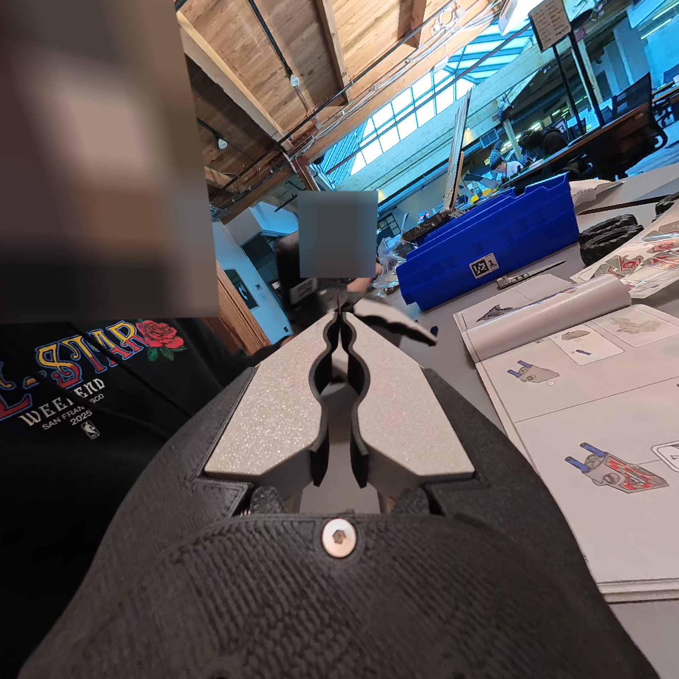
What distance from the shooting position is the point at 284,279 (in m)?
0.31

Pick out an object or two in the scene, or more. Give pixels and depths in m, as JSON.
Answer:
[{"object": "sticker sheet", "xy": [643, 264], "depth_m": 0.275}, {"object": "blue bin", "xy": [488, 250], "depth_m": 0.481}]

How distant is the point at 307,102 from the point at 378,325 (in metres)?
5.51

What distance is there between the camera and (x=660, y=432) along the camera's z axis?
0.14 meters

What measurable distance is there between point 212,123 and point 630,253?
4741 millimetres

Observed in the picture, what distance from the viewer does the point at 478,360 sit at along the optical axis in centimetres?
27.8

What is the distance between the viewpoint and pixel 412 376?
0.09m

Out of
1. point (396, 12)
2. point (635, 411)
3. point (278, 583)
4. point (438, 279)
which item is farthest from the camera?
point (396, 12)

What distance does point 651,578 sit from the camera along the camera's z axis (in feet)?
0.32

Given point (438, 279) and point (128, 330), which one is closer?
point (128, 330)

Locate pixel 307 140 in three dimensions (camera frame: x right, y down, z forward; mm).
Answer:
(-541, -3325, 4762)

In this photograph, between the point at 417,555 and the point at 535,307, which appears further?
the point at 535,307

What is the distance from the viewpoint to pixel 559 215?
17.14 inches

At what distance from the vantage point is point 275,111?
4.25 metres

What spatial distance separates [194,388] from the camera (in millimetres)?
347

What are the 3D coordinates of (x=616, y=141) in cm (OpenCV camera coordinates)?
(263.7, -188.2, 271.5)

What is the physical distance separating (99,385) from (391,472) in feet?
1.02
